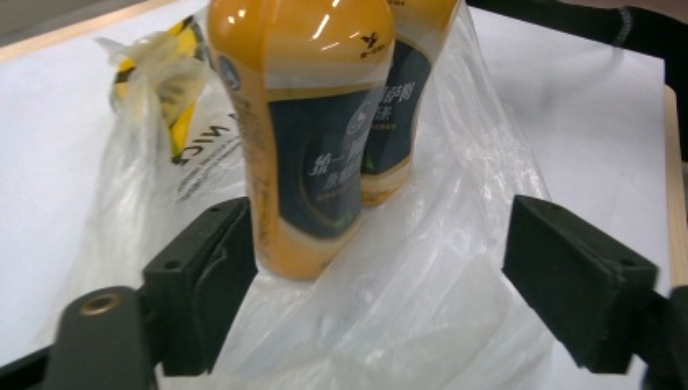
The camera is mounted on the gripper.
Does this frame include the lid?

No

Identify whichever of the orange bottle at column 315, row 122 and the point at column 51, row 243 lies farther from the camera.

The point at column 51, row 243

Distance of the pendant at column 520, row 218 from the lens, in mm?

There isn't a pendant in this view.

